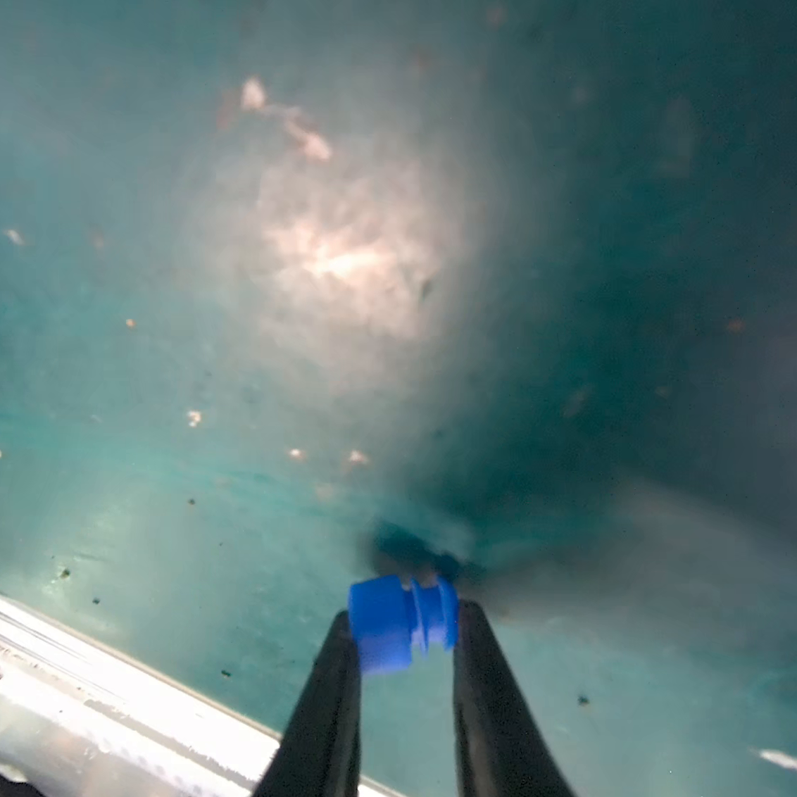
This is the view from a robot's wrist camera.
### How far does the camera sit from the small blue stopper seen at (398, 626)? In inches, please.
3.3 inches.

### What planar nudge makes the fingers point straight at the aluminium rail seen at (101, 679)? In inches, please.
Left 4.9 inches and down 4.3 inches.

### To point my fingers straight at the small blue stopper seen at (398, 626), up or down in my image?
Up.

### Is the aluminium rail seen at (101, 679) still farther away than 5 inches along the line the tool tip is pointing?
No.

